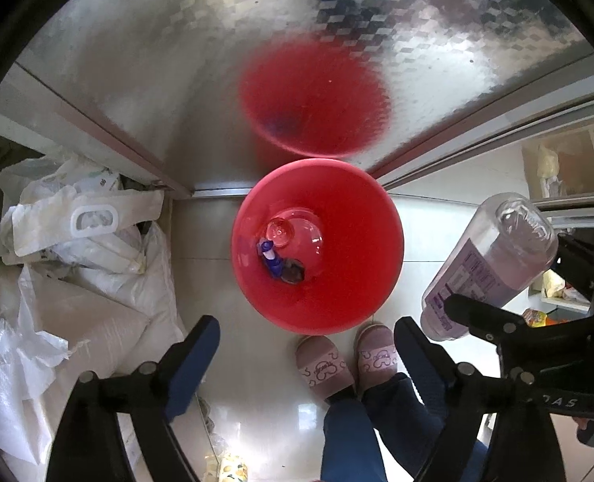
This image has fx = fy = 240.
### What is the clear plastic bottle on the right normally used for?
Holding liquid

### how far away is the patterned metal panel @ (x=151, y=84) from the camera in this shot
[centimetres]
10.7 cm

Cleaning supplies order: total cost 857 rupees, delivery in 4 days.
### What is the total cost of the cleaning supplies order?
857 rupees

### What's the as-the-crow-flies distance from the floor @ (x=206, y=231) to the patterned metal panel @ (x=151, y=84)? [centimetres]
37.8 cm

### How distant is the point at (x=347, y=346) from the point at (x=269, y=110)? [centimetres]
52.0 cm

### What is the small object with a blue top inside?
A red bucket

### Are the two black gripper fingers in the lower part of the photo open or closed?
The gripper is open.

